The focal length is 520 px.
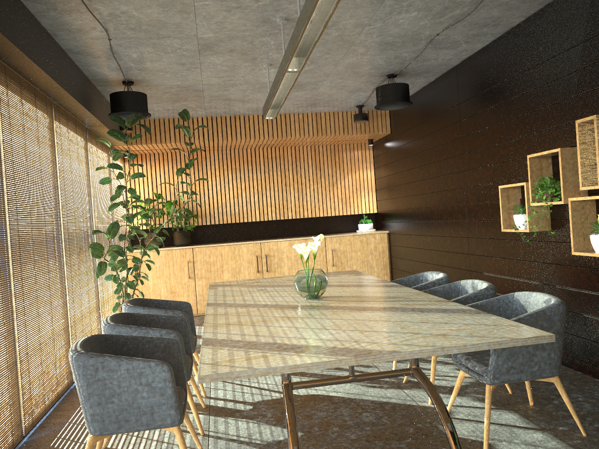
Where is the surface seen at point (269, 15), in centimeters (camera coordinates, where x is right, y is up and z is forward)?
(-28, 191, 474)

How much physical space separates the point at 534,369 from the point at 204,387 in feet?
10.2

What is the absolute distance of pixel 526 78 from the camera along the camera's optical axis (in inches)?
210

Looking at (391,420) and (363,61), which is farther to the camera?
(363,61)

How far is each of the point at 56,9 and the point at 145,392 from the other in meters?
3.23

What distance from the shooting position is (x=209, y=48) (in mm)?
5515

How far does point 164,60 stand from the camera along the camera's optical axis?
580cm

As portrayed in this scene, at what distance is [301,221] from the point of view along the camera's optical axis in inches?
415

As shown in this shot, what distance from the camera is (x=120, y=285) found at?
7181mm

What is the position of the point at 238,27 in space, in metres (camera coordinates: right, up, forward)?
(-0.59, 1.89, 4.98)

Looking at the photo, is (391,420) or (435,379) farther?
(435,379)

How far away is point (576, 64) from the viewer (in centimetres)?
461

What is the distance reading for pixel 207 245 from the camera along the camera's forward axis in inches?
371

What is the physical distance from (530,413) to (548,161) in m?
2.40

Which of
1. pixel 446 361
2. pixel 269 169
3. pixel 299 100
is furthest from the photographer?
pixel 269 169

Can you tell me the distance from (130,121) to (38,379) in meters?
3.29

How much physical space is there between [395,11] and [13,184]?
146 inches

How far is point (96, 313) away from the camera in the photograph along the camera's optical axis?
6791 mm

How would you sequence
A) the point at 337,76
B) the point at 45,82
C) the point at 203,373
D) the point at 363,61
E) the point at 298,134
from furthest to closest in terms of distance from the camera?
the point at 298,134 > the point at 337,76 > the point at 363,61 > the point at 45,82 > the point at 203,373

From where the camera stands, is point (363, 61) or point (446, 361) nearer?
point (446, 361)

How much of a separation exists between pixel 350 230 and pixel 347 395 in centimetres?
622

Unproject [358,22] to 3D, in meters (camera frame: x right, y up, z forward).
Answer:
(0.57, 1.97, 5.07)

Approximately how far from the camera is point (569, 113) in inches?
187
